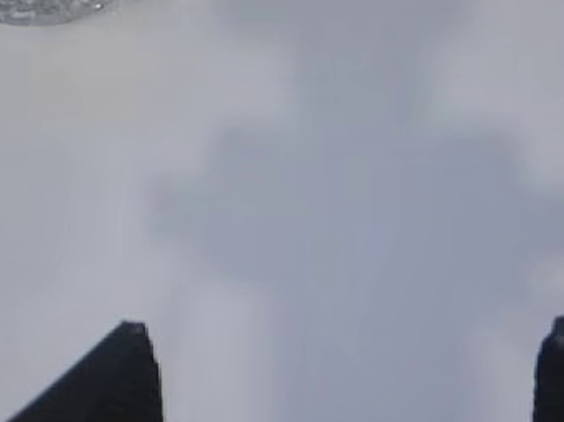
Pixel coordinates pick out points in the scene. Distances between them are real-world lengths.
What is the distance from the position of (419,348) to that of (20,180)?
0.589 feet

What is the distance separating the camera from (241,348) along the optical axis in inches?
12.57

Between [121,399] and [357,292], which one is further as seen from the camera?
[357,292]

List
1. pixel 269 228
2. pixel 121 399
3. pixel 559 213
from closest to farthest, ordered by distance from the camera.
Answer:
pixel 121 399 < pixel 559 213 < pixel 269 228

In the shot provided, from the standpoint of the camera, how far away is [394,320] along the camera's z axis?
1.002 feet

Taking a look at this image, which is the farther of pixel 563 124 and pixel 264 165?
pixel 264 165

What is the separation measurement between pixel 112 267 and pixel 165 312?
2.9 cm

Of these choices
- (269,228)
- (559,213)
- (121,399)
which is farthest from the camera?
(269,228)

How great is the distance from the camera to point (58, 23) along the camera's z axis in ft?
1.150

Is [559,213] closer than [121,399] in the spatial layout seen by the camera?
No

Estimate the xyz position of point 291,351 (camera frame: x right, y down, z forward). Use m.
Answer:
(0.004, 0.054, 0.314)

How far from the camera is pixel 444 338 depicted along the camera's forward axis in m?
0.300

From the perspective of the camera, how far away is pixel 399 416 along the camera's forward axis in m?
0.302

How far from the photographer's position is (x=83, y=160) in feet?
1.131

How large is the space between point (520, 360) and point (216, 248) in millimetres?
124

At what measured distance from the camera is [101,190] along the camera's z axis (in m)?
0.341

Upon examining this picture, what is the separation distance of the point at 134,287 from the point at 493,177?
5.86 inches

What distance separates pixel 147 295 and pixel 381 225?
0.098 meters

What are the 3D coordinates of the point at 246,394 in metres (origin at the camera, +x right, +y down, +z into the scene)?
(-0.013, 0.070, 0.317)

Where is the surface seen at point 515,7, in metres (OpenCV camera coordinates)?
(0.091, -0.079, 0.306)

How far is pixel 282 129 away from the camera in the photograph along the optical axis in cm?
32.4

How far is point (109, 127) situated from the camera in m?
0.343

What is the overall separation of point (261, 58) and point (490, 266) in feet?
0.406
